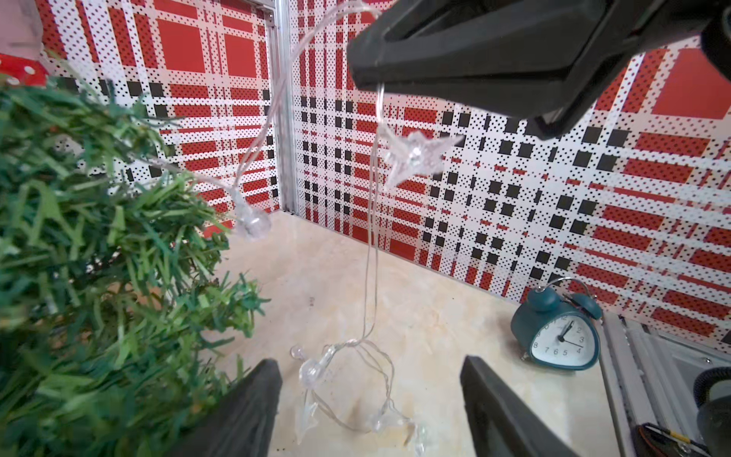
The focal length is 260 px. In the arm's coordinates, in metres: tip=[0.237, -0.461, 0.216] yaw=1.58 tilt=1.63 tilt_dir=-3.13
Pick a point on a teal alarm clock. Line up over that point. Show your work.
Teal alarm clock: at (552, 326)
Spot straight below the gripper: below the image
Gap right in the image ≈ 0.238 m
Gap up in the image ≈ 0.181 m
Image right, in the arm's axes = (cos(yaw), sin(yaw)) = (cos(1.58), sin(1.58)) = (-0.009, 1.000)
Image up, in the arm's axes = (-sin(yaw), cos(yaw)) = (-1.000, -0.009)
Move = gap right × image right + gap up × image up = 0.238 × (-0.009, 1.000) + 0.181 × (-1.000, -0.009) = (-0.183, 0.236) m
New position = tip + move = (0.237, -0.461) + (-0.183, 0.236) = (0.054, -0.225) m
Length of the move = √((-0.183)² + 0.236²) = 0.299 m
Lined up to begin with (within 0.02 m)? 0.299 ≥ 0.02, so no
